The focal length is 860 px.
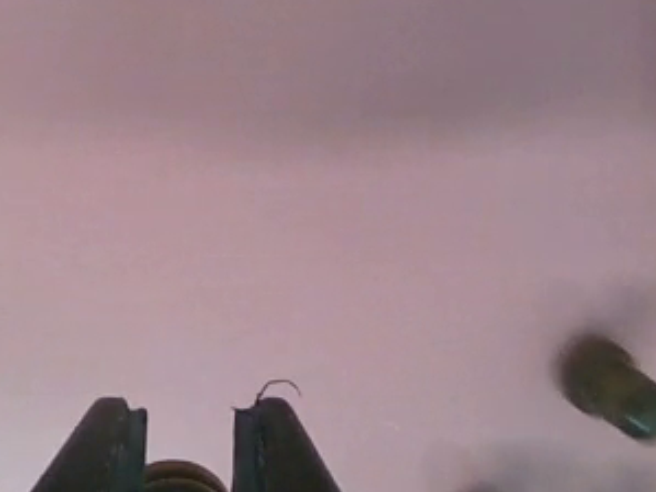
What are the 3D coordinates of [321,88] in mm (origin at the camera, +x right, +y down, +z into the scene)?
(-1, -33, 183)

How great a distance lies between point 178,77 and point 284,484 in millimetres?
122

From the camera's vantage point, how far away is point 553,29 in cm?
18.8

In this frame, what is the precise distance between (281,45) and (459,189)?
0.049m

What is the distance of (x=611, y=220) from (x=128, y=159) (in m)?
0.104

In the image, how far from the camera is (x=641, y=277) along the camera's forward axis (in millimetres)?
198

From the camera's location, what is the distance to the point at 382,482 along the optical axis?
197 mm

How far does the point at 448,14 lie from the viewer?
7.26 inches

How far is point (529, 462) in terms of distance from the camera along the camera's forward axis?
0.659 ft

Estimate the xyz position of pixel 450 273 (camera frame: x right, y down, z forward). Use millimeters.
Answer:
(26, 5, 192)

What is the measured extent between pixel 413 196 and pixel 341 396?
1.80 inches

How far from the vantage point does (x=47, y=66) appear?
17.3 cm

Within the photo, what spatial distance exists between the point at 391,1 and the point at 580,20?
0.132ft

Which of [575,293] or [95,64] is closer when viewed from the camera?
[95,64]

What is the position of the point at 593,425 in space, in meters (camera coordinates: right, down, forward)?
(0.056, 0.038, 0.201)

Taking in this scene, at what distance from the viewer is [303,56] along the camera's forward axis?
7.14 inches

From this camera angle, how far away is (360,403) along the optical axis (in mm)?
194

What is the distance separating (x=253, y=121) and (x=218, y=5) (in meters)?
0.026

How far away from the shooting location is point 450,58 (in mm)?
186
